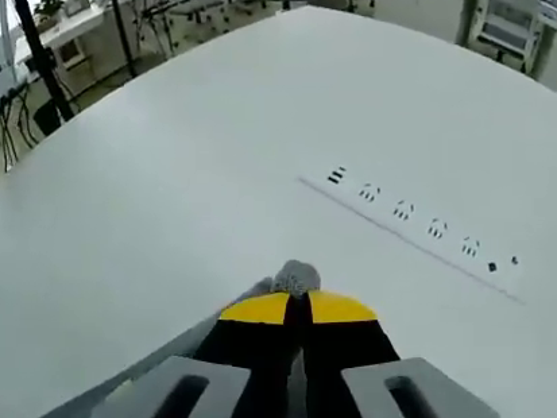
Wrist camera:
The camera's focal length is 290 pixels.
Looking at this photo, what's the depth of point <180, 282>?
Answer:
The camera sees point <180, 282> at a depth of 25.4 centimetres.
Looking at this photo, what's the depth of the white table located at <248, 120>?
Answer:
The camera sees the white table located at <248, 120> at a depth of 39.0 centimetres.
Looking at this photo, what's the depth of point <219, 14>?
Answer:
The camera sees point <219, 14> at a depth of 301.5 centimetres.
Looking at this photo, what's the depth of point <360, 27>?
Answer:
The camera sees point <360, 27> at a depth of 61.3 centimetres.
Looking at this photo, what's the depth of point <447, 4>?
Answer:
The camera sees point <447, 4> at a depth of 149.9 centimetres.
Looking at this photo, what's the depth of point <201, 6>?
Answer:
The camera sees point <201, 6> at a depth of 215.9 centimetres.
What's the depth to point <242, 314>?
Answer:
In camera coordinates, point <242, 314> has a depth of 9.7 centimetres.
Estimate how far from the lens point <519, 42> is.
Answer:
The photo places point <519, 42> at a depth of 125.8 centimetres.
